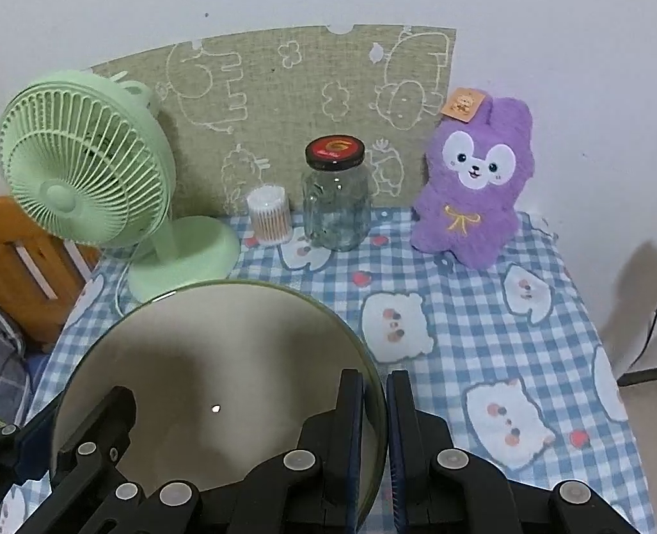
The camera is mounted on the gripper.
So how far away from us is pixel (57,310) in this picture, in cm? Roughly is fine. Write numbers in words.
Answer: seventy-eight centimetres
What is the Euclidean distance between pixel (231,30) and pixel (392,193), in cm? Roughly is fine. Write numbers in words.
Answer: thirty-three centimetres
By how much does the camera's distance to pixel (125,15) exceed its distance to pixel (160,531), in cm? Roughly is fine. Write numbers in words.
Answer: thirty-three centimetres
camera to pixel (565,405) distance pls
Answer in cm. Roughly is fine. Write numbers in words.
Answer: thirty-four centimetres
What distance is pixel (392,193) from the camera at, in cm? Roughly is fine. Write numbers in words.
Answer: fifty-eight centimetres
